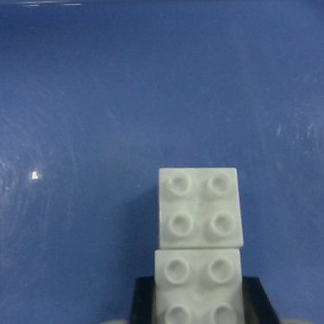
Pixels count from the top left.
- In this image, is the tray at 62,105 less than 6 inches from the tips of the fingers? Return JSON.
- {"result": true}
